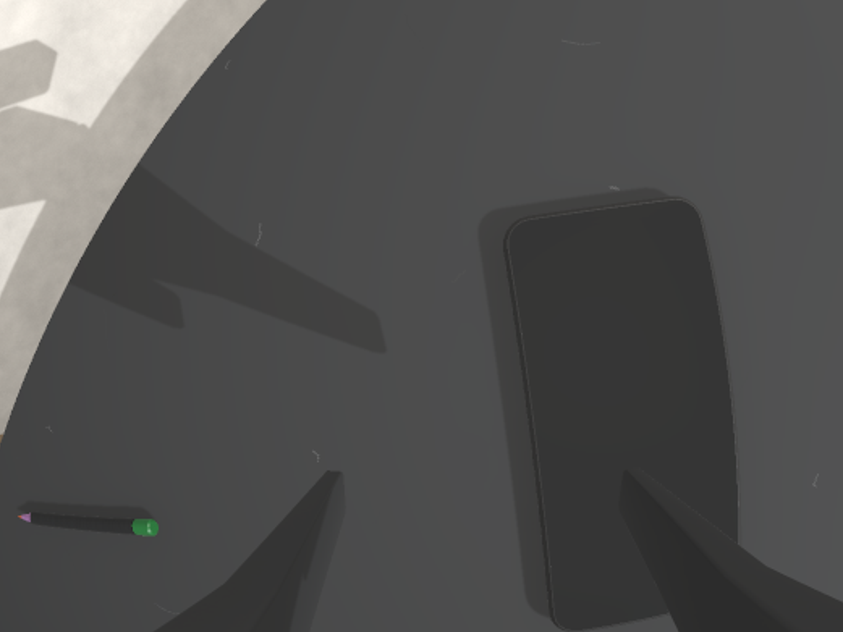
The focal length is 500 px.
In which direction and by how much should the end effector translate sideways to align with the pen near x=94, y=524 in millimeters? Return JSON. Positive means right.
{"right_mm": -183}
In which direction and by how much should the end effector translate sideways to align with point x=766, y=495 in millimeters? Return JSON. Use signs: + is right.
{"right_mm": 117}
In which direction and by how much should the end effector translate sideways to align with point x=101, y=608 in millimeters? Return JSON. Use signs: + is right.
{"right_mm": -197}
